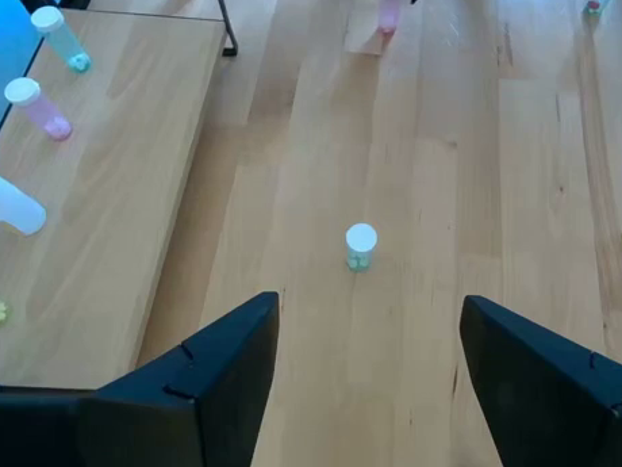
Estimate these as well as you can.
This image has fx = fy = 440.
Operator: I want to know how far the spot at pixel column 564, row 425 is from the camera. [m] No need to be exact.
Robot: 0.06 m.
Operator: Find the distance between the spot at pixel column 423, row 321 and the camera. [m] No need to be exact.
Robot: 0.40 m.
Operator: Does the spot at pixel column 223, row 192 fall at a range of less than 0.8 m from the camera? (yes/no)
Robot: Yes.
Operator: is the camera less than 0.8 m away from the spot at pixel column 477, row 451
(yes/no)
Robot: Yes.
